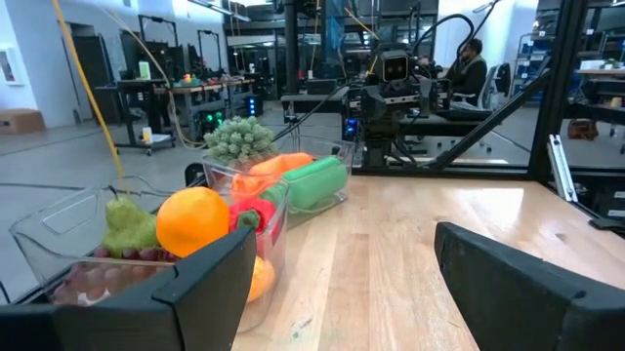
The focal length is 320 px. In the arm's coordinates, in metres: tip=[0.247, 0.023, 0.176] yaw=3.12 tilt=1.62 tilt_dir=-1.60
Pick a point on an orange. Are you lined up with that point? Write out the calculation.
Orange: at (191, 217)
Where the gripper would land if lowered straight down: below the image
Error right in the image ≈ -0.131 m
Error up in the image ≈ 0.182 m
Image right, in the arm's axes = (cos(yaw), sin(yaw)) = (cos(3.12), sin(3.12)) = (-1.000, 0.022)
Image up, in the arm's axes = (-sin(yaw), cos(yaw)) = (-0.022, -1.000)
Move = error right * image right + error up * image up = -0.131 * (-1.000, 0.022) + 0.182 * (-0.022, -1.000) = (0.127, -0.185) m
Target = tip + move = (0.247, 0.023) + (0.127, -0.185) = (0.374, -0.162) m
Length of the move = sqrt(0.127^2 + (-0.185)^2) = 0.224 m
Lined up (within 0.02 m)? 0.224 >= 0.02, so no
